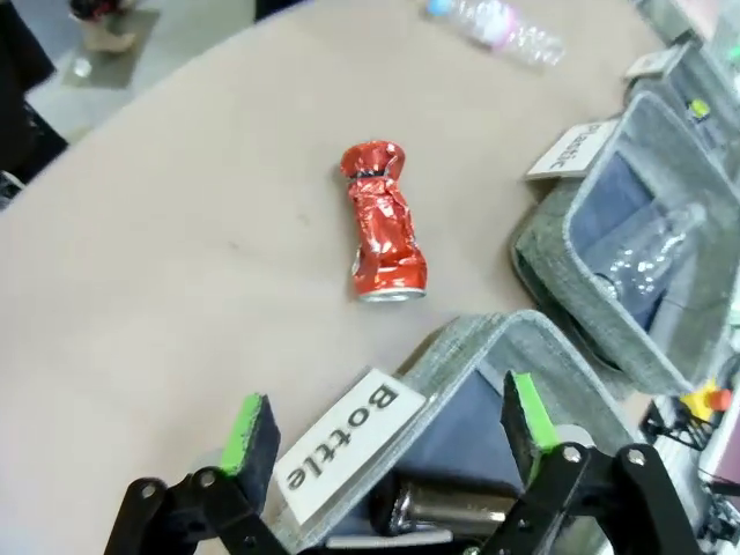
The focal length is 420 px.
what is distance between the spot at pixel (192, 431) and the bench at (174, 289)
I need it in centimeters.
~10.7 cm
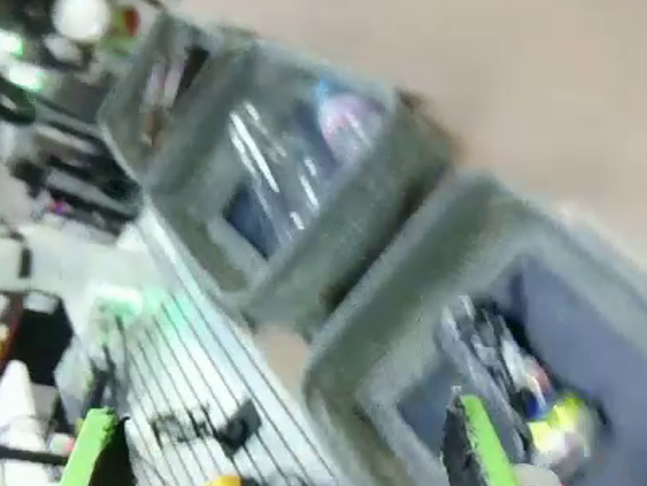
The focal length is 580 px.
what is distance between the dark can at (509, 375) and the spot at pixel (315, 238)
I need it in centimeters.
~17.8 cm
